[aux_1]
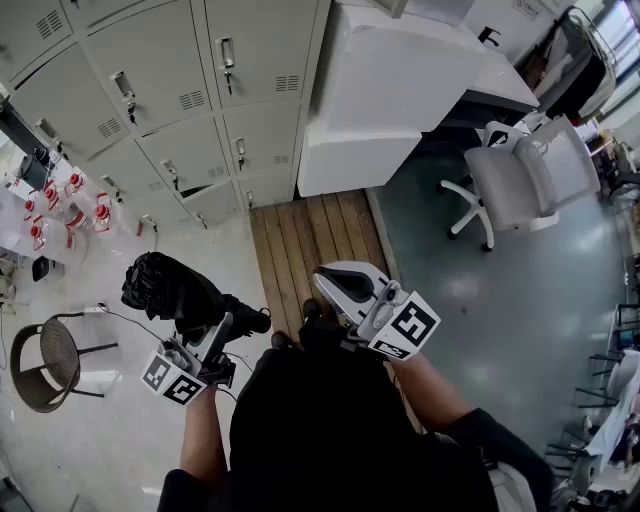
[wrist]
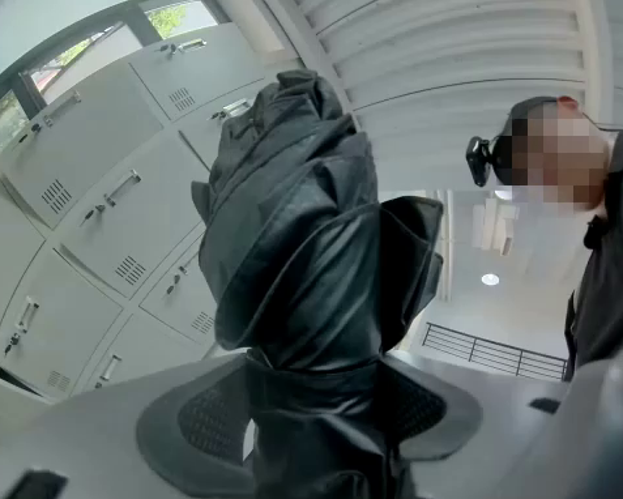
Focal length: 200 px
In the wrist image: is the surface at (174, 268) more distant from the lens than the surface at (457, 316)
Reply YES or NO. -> NO
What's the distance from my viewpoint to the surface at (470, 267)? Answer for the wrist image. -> 190.2 inches
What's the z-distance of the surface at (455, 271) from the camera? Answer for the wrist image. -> 210.0 inches
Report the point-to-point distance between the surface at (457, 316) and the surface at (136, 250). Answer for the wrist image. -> 290.1 inches
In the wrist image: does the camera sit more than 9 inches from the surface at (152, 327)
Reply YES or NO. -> YES
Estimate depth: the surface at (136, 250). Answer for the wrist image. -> 17.6 inches
